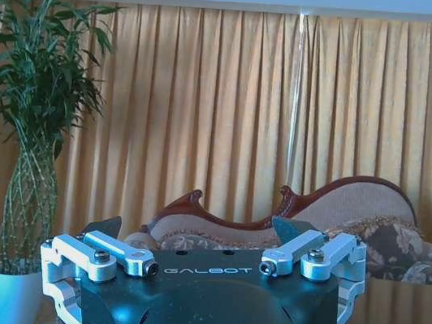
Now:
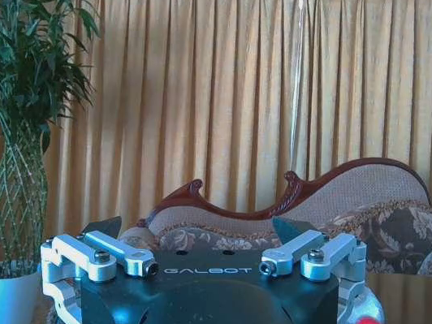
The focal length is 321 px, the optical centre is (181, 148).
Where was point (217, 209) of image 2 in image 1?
[215, 219]
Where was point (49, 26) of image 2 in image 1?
[67, 43]
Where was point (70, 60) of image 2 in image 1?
[84, 74]
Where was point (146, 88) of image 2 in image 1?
[153, 102]
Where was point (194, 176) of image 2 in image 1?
[195, 187]
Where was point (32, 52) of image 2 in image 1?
[50, 66]
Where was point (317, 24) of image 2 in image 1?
[316, 48]
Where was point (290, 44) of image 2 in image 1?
[290, 65]
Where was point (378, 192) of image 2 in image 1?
[367, 209]
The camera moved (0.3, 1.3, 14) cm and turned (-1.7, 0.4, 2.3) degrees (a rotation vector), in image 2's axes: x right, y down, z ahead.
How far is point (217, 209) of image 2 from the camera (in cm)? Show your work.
In image 1: (215, 219)
Lens distortion: small
Corrected for the turn = (215, 219) rotated by (1.7, -0.4, -2.3) degrees = (215, 208)
Shift in x = 215 - 217 = -2 px, too small to triangulate
Depth ~ 191.2 cm
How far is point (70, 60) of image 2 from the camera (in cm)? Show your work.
In image 1: (84, 74)
Lens distortion: small
Corrected for the turn = (84, 74) rotated by (1.7, -0.4, -2.3) degrees = (78, 68)
Shift in x = 78 - 70 = 8 px, too small to triangulate
Depth ~ 248.7 cm
